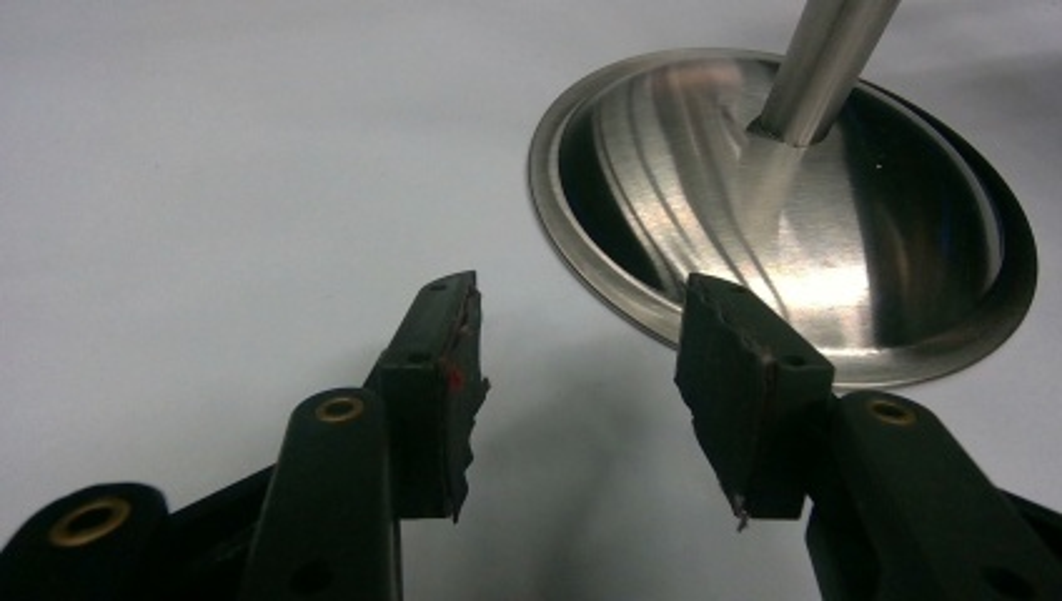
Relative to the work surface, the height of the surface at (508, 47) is 0 cm.
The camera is 11 cm above the work surface.
